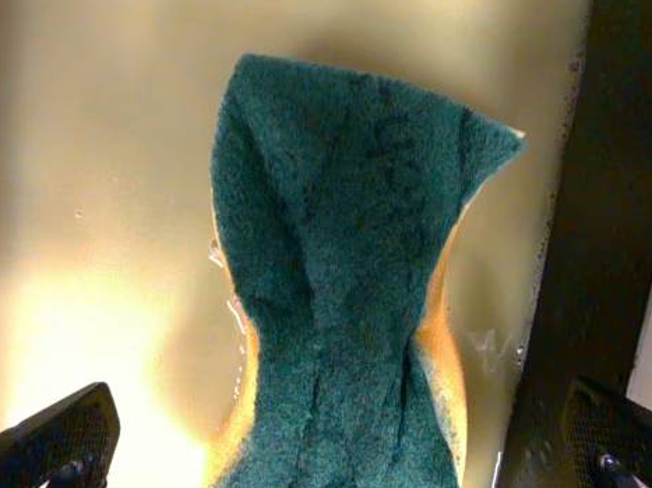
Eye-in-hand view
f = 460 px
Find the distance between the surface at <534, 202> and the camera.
4.9 inches from the camera.
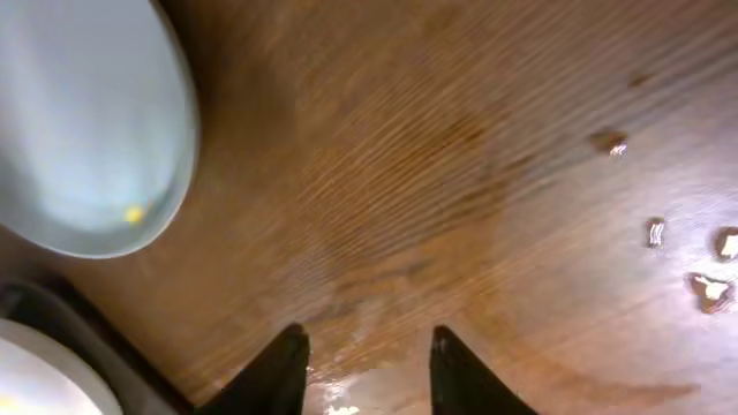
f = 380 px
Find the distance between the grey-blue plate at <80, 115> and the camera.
8.7 inches from the camera.
